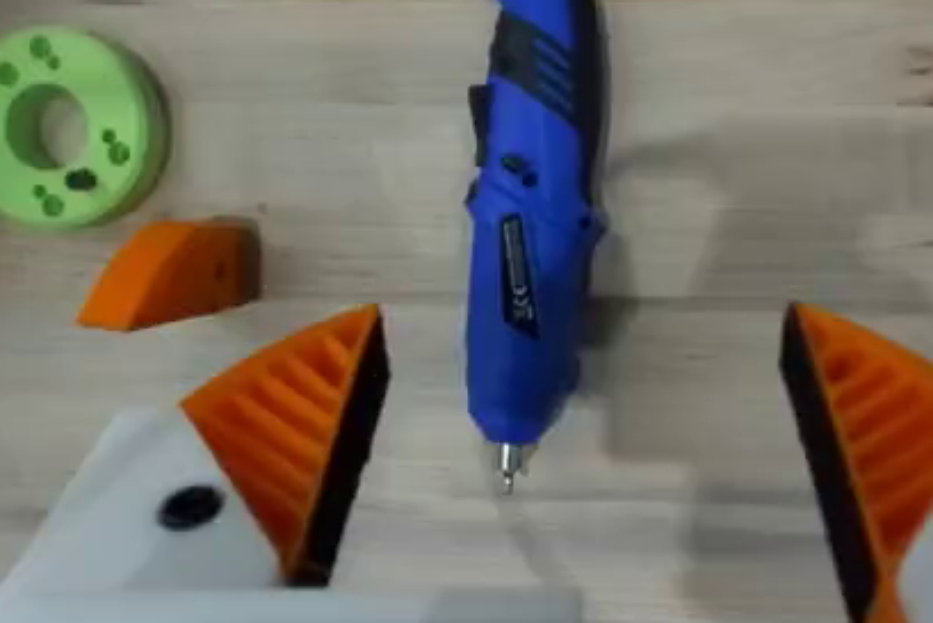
Please check if the small orange block at [181, 272]'s width goes beyond 0.92 inches. (Y/N) Answer: Y
Let me know the depth of the blue screwdriver. Use inches. Answer: 13.2
